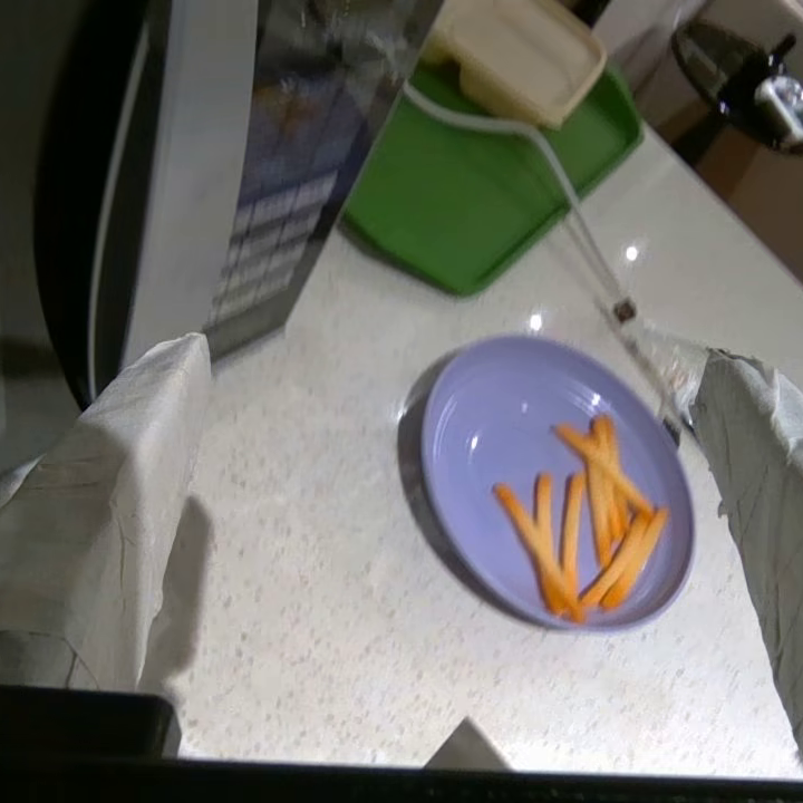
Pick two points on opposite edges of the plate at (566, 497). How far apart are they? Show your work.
Physical size: about 19.5 cm
Opposite edges: (449, 362), (663, 609)
Size in pixels = sqrt((663 - 449)^2 + (609 - 362)^2) = 327 px
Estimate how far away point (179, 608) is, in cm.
33.2
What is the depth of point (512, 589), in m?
0.41
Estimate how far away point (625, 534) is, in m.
0.46
